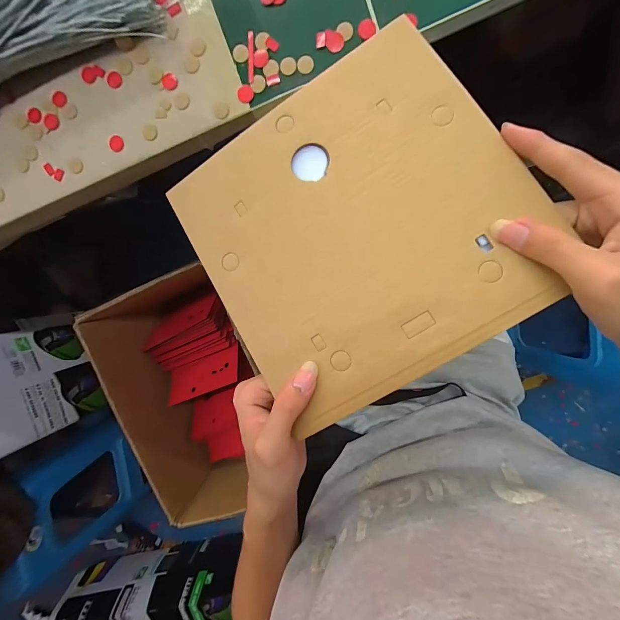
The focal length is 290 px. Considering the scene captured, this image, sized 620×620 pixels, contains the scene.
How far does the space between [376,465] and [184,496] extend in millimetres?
634

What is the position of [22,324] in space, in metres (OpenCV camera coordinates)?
(-0.616, 0.032, 0.630)

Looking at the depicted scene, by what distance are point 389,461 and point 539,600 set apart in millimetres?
179

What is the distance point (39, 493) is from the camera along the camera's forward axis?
2.542 ft

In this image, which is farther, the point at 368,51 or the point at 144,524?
the point at 144,524

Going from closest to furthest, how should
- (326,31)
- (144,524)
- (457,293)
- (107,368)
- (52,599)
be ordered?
(457,293)
(326,31)
(107,368)
(144,524)
(52,599)

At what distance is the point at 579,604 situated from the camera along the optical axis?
0.137m

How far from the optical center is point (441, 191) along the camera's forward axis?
0.194m

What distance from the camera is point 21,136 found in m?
0.277

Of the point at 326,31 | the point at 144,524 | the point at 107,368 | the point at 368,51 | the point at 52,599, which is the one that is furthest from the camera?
the point at 52,599

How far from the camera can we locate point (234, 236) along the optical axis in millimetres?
222

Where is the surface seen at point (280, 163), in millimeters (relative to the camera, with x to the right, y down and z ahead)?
(-22, -109, 220)

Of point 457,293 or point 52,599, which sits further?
point 52,599

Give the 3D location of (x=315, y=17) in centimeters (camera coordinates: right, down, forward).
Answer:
(0.5, -24.1, 24.5)

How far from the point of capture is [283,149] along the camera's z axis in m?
0.220

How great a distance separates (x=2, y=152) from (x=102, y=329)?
450mm

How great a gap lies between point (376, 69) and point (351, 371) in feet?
0.693

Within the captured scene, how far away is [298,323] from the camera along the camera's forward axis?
0.685 feet

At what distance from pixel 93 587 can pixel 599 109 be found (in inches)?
90.84

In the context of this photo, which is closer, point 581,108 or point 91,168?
point 91,168

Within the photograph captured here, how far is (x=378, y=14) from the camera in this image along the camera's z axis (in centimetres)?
23.9

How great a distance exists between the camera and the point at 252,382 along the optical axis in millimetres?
220

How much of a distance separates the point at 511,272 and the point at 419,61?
0.157 metres
